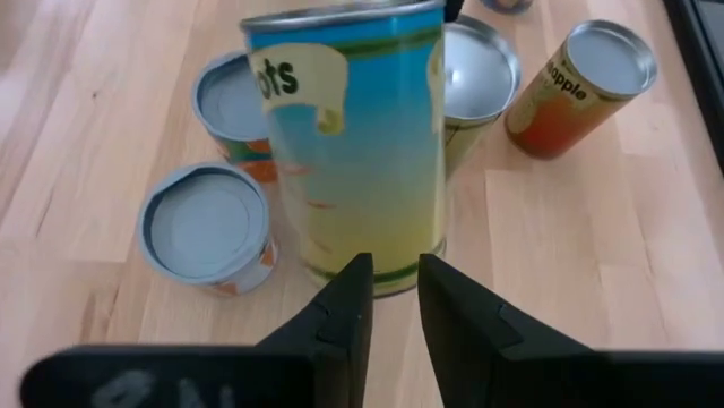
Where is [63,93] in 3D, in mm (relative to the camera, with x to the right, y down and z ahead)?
(-253, -94, 313)

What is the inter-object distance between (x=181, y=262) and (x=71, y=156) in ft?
0.64

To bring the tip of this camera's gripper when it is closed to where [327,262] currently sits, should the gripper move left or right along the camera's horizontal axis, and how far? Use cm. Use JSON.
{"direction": "left", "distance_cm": 2.3}

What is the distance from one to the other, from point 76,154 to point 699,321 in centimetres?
52.8

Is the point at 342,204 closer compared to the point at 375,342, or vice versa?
the point at 342,204

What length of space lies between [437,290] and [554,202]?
294 millimetres

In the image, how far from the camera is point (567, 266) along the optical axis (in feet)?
1.00

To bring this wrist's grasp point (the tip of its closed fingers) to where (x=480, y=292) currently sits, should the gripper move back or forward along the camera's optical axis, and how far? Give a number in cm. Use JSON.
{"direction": "back", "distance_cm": 3.4}

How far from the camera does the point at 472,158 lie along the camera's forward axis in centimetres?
33.4

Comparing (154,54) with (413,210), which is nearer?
(413,210)

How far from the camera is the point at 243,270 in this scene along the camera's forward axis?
18.5 cm

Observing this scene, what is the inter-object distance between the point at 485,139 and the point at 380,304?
7.60 inches

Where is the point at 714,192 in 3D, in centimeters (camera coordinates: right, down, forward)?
(33.9, -1.1, 34.9)

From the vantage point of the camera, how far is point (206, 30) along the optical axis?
0.35 meters

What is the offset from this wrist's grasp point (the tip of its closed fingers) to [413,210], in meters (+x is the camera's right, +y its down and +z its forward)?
(0.008, -0.016, 0.020)

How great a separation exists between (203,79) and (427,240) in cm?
16.3

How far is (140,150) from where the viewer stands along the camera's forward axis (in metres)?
0.30

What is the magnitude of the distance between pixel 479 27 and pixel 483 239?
16.9cm

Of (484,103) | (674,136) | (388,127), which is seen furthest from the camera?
(674,136)

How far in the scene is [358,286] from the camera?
0.08 m

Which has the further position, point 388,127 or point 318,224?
point 318,224

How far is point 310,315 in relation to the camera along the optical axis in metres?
0.07

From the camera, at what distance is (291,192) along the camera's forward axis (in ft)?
0.43

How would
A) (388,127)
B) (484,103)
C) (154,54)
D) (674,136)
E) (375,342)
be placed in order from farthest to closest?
(674,136) > (154,54) > (375,342) > (484,103) > (388,127)

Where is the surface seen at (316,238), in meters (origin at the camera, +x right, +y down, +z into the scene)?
(-0.016, 0.013, 0.136)

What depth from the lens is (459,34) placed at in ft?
0.66

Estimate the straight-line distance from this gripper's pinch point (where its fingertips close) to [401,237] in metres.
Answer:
0.02
